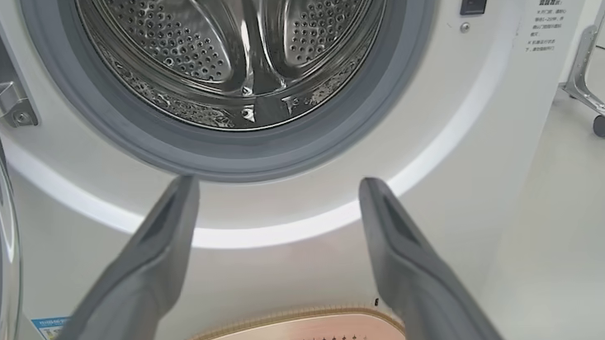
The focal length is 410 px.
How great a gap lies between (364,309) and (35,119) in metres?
0.38

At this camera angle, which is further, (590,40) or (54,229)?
(590,40)

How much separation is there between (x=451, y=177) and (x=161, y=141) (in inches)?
11.48

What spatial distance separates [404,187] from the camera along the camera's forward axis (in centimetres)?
42.7

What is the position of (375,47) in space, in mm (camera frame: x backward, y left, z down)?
(-366, -67, -111)

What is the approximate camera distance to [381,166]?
0.43m

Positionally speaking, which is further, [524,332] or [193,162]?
[524,332]

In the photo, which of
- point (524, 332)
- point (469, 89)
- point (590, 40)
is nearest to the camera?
point (469, 89)

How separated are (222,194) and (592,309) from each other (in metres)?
0.58

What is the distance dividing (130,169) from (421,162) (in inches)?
11.37

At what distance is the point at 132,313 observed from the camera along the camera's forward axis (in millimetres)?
68

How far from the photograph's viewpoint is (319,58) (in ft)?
1.25

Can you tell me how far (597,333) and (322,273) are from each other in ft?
1.39

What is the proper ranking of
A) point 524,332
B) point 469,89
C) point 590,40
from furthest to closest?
point 590,40, point 524,332, point 469,89

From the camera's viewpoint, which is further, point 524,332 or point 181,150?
point 524,332

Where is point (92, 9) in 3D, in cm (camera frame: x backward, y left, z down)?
(-31.6, 17.4, -13.2)

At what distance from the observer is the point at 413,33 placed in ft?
1.12

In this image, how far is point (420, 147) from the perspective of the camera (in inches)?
16.38

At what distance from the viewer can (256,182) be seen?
0.42m

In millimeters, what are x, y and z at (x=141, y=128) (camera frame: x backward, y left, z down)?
(-370, 149, -38)

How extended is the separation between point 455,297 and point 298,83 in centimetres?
33.8

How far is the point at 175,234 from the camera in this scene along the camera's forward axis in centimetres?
8.3

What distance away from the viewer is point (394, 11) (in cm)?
33.9
